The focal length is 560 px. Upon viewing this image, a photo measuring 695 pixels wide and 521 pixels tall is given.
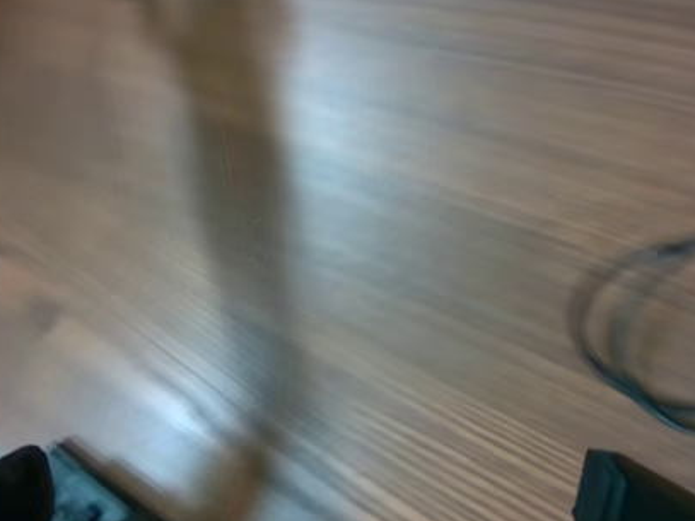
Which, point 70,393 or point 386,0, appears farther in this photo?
point 70,393

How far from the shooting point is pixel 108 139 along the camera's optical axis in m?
0.551

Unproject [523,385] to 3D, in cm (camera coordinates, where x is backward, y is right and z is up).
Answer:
(-38.7, 12.1, -8.7)

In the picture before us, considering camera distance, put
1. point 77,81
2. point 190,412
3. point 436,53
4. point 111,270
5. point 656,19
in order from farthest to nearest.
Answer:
1. point 77,81
2. point 111,270
3. point 190,412
4. point 436,53
5. point 656,19

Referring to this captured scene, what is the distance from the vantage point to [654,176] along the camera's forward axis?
0.368 meters

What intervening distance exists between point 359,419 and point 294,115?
0.840ft

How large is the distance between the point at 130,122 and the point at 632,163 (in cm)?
44.2

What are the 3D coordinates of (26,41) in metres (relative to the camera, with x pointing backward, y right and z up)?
(-0.609, -0.362, 0.246)

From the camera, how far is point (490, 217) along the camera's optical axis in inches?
15.91

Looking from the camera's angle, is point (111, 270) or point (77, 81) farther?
point (77, 81)

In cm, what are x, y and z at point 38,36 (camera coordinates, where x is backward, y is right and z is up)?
(-60.3, -34.4, 24.9)

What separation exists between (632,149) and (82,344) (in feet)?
1.675

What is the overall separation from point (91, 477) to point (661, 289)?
50.2 centimetres

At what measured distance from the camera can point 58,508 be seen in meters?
0.494

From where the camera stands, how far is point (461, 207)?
0.413 metres

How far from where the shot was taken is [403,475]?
1.352ft

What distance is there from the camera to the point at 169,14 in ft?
1.750

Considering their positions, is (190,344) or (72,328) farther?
(72,328)

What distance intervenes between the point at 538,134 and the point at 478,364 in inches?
6.63

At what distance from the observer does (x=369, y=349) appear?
430 millimetres

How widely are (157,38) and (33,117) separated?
0.592ft

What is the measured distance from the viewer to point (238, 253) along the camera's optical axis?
48.2 centimetres

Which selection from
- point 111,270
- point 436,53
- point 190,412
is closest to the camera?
point 436,53
